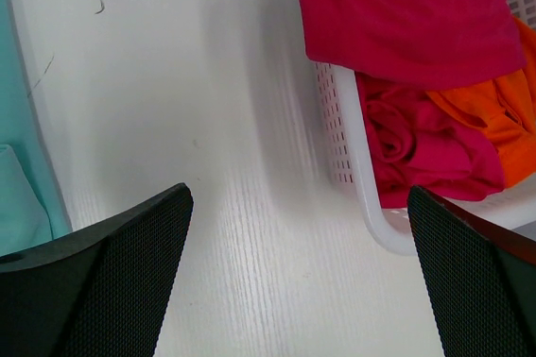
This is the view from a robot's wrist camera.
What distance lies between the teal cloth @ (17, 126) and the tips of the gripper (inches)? 8.0 inches
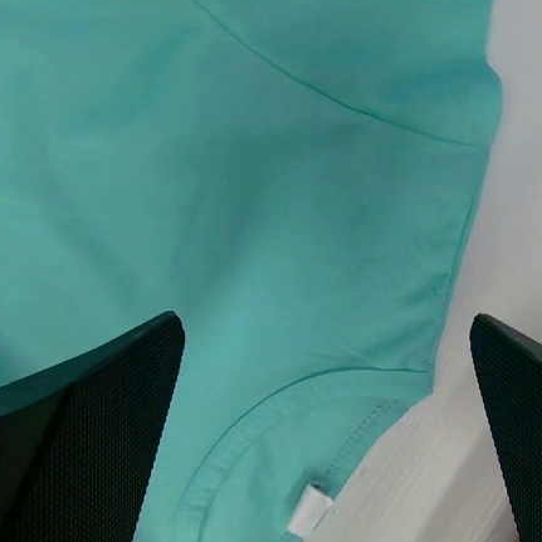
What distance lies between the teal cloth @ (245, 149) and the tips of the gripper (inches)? 4.1 inches
